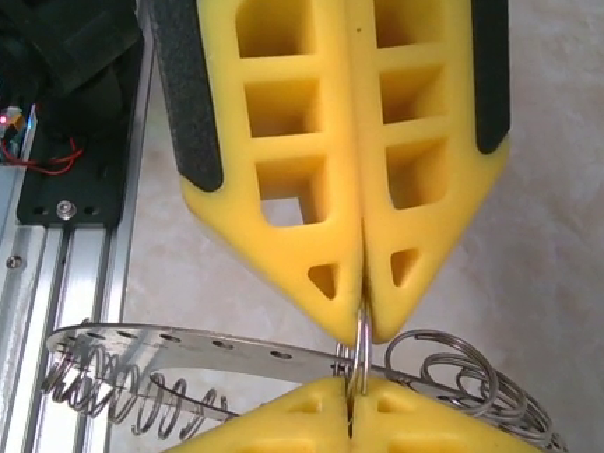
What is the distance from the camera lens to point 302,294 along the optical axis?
84 millimetres

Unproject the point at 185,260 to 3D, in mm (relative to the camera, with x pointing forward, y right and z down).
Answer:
(416, -85, 25)

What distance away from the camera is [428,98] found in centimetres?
8.6

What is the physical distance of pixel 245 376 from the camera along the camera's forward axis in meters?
0.38

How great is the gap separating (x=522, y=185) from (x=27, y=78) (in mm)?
386

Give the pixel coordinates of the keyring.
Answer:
(183, 344)

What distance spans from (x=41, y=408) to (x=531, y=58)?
0.52 meters

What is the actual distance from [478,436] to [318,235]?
0.114 ft

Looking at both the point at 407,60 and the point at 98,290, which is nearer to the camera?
the point at 407,60

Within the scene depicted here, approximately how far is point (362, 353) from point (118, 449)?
1.053ft

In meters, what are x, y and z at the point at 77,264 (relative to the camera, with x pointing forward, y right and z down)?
(0.409, -0.160, 0.027)

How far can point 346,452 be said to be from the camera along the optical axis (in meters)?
0.07

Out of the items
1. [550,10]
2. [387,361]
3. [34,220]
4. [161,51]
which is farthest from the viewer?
[550,10]

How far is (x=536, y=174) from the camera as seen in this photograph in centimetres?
47.5

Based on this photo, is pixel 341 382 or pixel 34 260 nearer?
pixel 341 382

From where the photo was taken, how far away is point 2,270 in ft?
1.32

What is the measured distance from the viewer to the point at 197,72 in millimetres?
74

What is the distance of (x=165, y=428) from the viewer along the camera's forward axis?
1.202 ft
